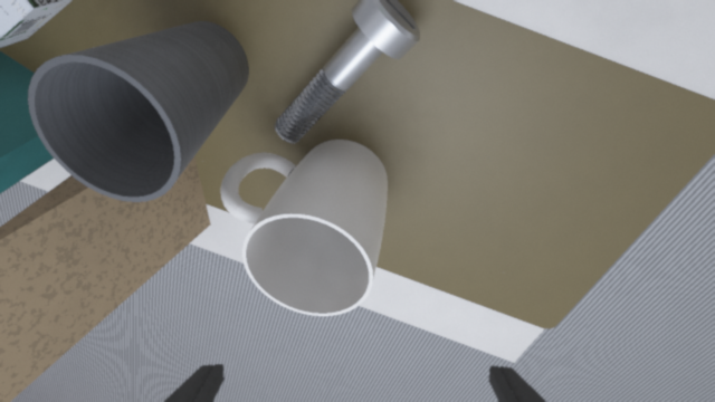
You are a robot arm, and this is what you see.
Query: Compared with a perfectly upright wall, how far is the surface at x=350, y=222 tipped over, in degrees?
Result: 0
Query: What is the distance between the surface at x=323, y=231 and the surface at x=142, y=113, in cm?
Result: 14
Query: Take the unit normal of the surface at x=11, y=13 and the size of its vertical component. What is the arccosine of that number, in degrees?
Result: 0
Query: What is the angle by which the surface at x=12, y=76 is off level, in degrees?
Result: 90
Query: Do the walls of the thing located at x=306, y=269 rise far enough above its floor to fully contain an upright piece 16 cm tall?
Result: no
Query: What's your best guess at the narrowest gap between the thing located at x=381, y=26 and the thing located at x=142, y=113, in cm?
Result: 3
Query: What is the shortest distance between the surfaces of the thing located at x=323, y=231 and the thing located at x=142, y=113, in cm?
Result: 2
